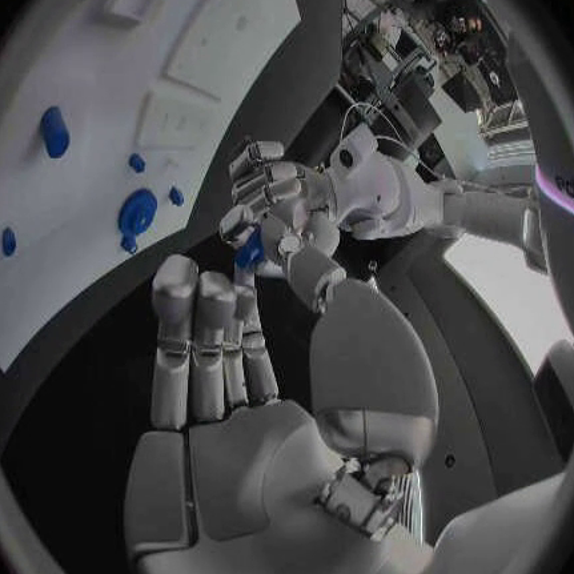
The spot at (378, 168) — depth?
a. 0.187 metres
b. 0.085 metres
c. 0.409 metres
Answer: a
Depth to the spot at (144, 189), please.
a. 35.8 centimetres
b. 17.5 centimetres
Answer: b
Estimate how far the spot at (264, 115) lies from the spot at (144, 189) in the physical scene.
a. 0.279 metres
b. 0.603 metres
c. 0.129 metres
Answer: a
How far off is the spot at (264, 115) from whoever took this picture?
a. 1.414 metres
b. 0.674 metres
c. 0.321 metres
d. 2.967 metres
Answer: c
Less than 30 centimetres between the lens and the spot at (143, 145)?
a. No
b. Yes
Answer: b
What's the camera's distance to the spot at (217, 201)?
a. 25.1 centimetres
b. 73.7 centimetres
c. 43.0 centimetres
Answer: c
